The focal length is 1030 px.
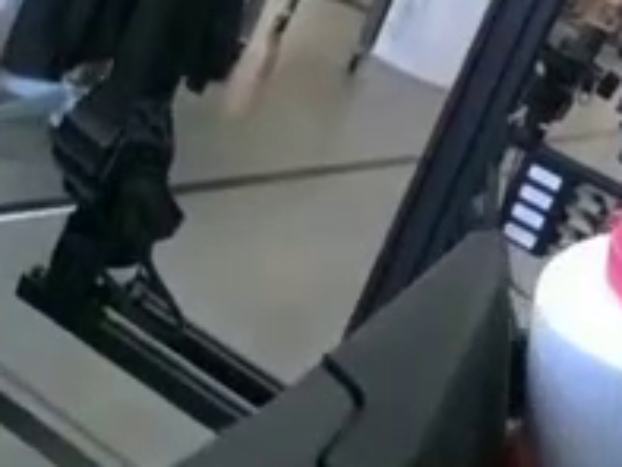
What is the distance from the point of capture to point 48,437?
2.162 m

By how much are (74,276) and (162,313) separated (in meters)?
0.070

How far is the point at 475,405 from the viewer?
81 mm

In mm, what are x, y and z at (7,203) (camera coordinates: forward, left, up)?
(3076, 794, 96)

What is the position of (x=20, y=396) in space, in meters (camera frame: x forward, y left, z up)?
(2.249, 0.542, -0.306)

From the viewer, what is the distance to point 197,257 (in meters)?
3.068

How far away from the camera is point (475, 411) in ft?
0.267

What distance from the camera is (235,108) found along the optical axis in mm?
4590

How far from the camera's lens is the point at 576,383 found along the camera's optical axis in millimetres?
81

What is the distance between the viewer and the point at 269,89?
5.060m

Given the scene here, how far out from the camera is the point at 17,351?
2.403 m

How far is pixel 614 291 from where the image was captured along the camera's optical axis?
0.084 meters

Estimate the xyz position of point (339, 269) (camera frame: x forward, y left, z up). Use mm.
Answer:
(3336, -103, -109)
